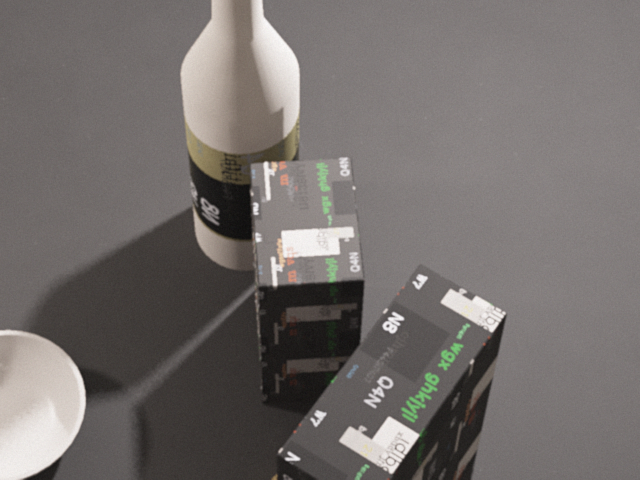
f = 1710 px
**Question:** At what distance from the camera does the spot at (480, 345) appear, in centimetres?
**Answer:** 97.7 cm

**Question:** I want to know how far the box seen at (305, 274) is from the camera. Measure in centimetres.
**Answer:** 105.1 cm

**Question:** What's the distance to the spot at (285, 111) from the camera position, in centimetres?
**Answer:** 109.8 cm

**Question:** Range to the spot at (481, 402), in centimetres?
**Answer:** 106.8 cm

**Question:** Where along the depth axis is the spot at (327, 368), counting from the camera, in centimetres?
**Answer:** 114.6 cm

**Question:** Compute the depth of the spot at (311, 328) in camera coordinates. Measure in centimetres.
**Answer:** 109.6 cm

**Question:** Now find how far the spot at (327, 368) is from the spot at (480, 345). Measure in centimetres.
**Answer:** 19.2 cm

